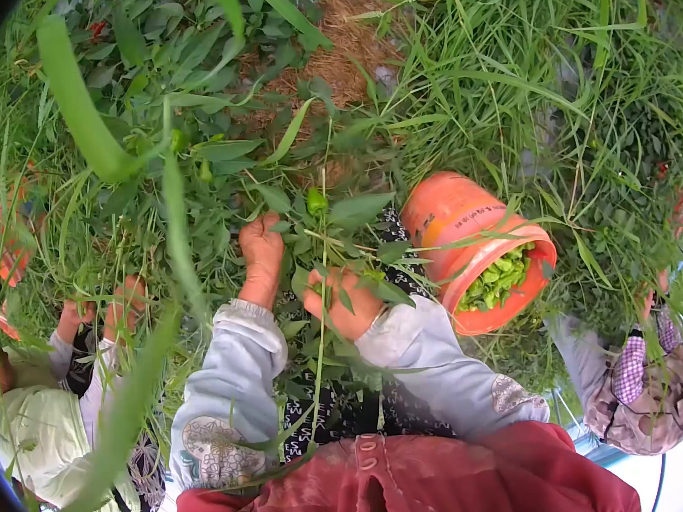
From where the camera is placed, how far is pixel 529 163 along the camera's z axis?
656 millimetres

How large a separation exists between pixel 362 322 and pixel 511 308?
1.796 feet

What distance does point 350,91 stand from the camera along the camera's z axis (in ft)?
1.760

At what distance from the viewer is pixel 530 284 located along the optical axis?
24.31 inches

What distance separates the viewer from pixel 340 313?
319 mm

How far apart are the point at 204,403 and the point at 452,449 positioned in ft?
0.826

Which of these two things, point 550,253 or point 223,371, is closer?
point 223,371

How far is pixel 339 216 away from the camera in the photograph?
32.1cm

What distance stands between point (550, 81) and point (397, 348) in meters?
0.741

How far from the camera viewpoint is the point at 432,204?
658mm

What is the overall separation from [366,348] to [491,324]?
504mm

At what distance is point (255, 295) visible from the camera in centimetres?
33.9

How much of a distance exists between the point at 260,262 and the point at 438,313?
0.236m

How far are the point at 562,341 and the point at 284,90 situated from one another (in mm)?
1261

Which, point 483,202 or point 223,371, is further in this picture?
point 483,202

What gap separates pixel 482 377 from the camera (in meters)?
0.267

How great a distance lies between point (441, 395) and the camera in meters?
0.272

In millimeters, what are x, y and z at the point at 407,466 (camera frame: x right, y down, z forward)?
(51, 176, 177)

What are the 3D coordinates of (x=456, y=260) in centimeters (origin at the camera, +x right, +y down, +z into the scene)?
(23.3, 0.9, 52.9)

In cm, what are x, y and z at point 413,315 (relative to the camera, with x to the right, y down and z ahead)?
(8.1, 6.7, 30.3)
